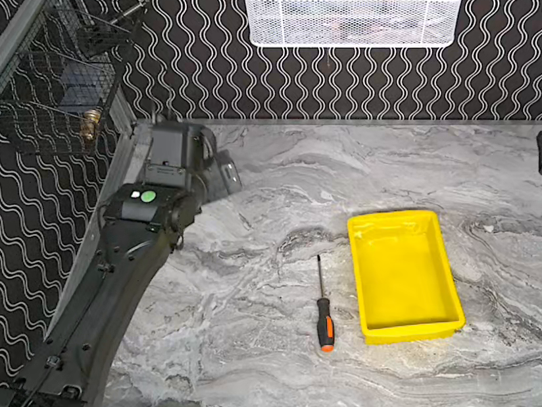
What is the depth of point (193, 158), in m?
0.612
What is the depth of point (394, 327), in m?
0.841
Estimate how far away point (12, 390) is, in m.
0.406
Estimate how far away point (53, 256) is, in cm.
96.2
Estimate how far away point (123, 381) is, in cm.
84.3
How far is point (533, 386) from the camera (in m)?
0.841
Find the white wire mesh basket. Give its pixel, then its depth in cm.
(368, 5), 61.6 cm
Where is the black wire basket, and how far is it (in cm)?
(55, 88), 95.8 cm
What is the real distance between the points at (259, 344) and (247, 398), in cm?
9.1
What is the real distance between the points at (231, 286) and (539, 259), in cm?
61.8
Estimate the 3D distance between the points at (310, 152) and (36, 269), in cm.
61.1
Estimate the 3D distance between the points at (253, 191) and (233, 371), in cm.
38.8
